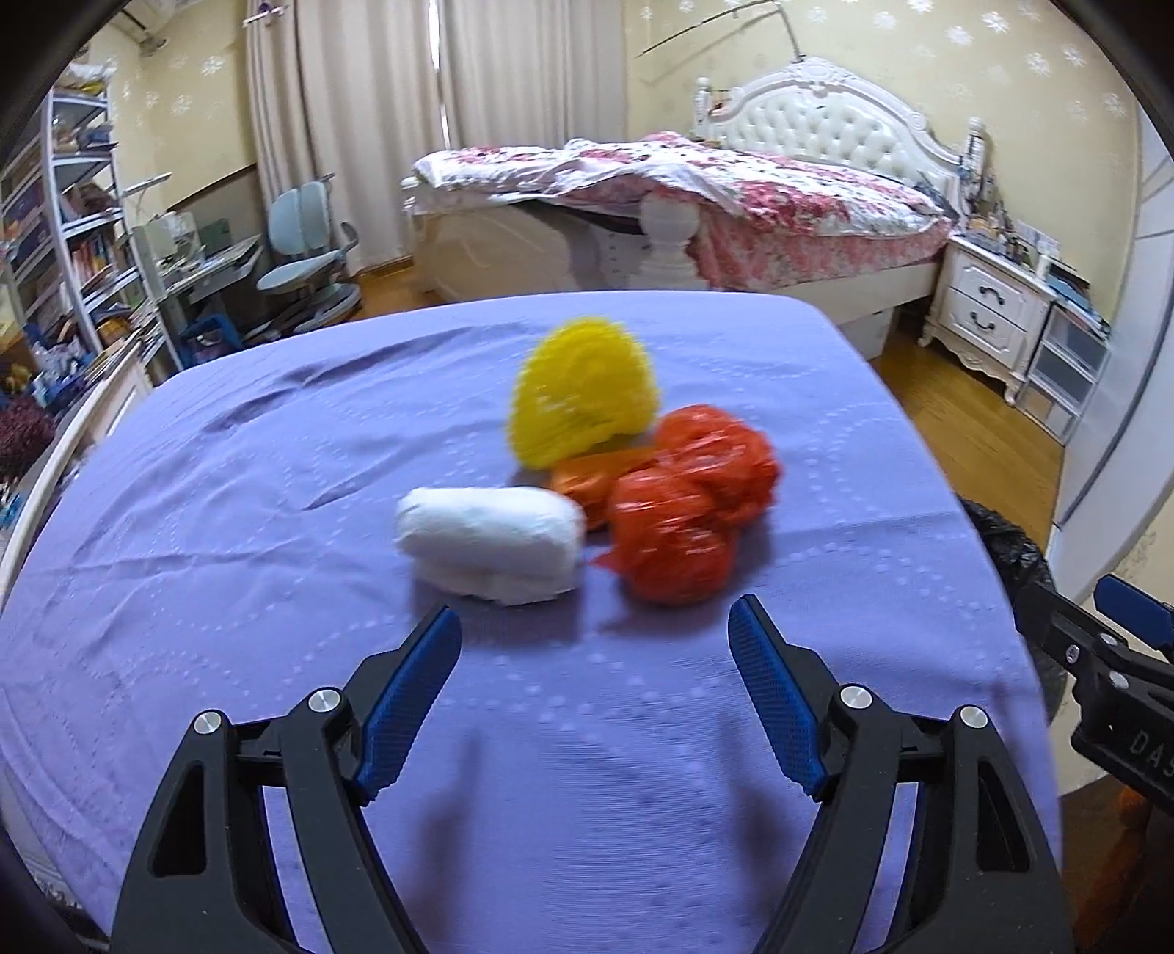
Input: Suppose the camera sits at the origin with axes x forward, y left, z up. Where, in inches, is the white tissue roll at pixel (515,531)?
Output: [5.4, 0.9, -0.5]
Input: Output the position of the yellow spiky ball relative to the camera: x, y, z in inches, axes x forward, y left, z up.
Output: [6.6, 0.1, 1.6]
